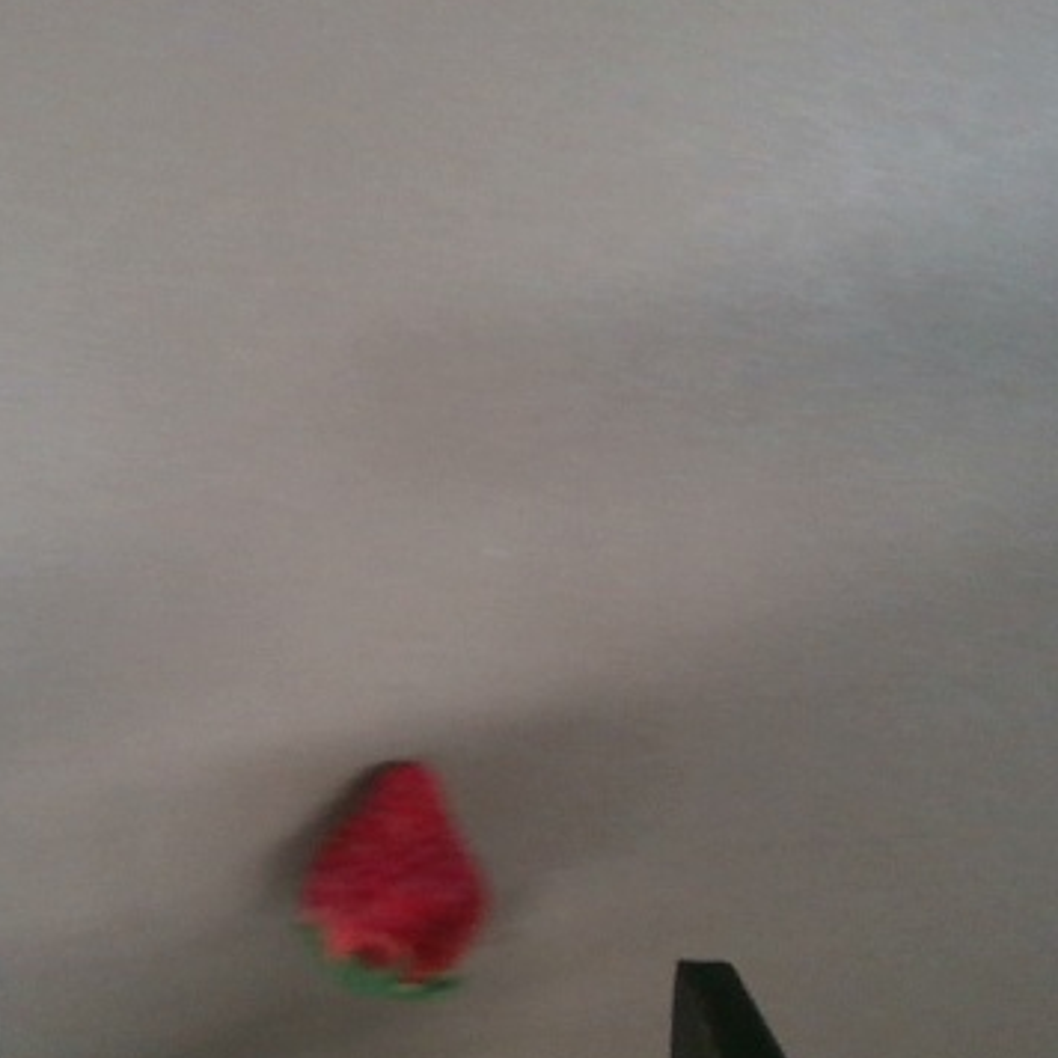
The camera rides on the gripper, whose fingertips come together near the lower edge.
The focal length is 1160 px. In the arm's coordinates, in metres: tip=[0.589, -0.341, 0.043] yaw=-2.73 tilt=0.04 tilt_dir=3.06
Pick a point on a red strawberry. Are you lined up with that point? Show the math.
Red strawberry: pixel (393, 901)
Where the gripper would land: (338, 950)
Gap right in the image: about 0.009 m
Gap up in the image: about 0.009 m
Image right, in the arm's axes = (cos(yaw), sin(yaw)) = (cos(-2.73), sin(-2.73)) = (-0.916, -0.400)
Image up, in the arm's axes = (-sin(yaw), cos(yaw)) = (0.400, -0.916)
Move = gap right * image right + gap up * image up = 0.009 * (-0.916, -0.400) + 0.009 * (0.400, -0.916) = (-0.005, -0.012) m
Target = tip + move = (0.589, -0.341) + (-0.005, -0.012) = (0.584, -0.353) m
Distance to move = sqrt((-0.005)^2 + (-0.012)^2) = 0.013 m
Lined up (within 0.02 m)? 0.013 < 0.02, so yes
